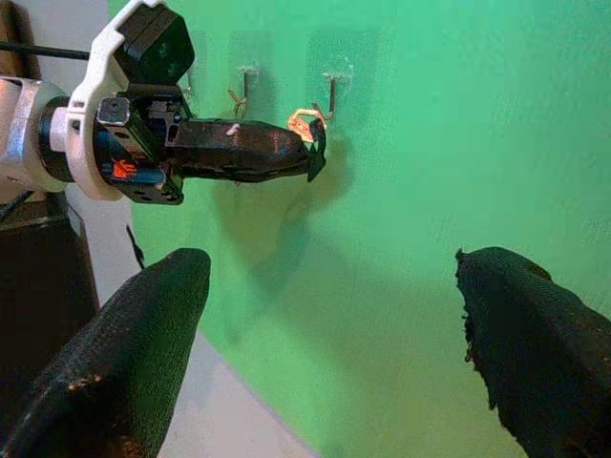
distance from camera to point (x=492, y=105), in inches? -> approx. 6.9 inches
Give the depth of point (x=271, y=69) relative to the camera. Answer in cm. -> approx. 26.9 centimetres
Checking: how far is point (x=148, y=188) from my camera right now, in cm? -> approx. 21.8 centimetres
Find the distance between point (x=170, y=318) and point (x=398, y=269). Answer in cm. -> approx. 18.1 centimetres
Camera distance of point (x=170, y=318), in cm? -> approx. 7.3 centimetres
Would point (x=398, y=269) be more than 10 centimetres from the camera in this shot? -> yes
